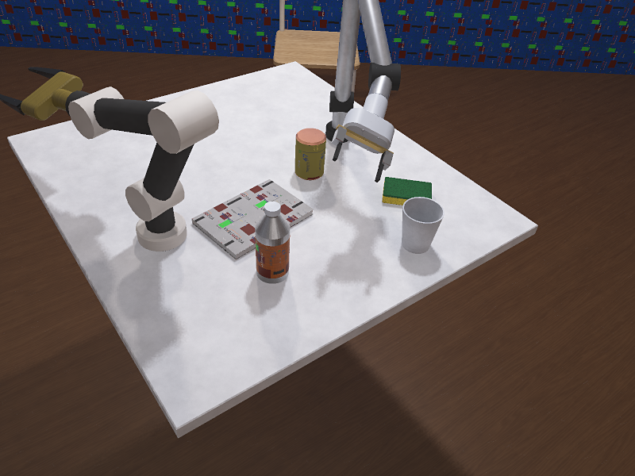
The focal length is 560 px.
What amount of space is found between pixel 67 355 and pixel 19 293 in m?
0.39

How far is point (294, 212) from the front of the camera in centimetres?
128.1

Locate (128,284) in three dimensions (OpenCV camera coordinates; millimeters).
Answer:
(-375, 92, 1112)

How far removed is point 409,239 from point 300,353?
0.36 metres

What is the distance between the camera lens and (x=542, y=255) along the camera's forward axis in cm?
251.9

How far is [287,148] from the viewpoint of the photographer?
1.50m

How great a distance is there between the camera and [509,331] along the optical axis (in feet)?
7.17

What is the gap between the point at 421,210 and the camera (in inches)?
48.25

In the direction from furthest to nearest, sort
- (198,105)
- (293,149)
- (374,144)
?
(293,149) > (374,144) > (198,105)

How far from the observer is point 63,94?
1175 millimetres

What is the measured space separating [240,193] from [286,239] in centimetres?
29.6

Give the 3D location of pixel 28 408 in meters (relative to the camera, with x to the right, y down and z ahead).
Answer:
(-0.946, 0.558, 1.839)

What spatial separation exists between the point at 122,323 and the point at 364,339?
1.23m

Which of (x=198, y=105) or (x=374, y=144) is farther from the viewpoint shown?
(x=374, y=144)

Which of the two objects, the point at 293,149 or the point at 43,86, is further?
the point at 293,149

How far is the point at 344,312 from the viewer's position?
3.562 ft

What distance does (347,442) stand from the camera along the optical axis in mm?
1808
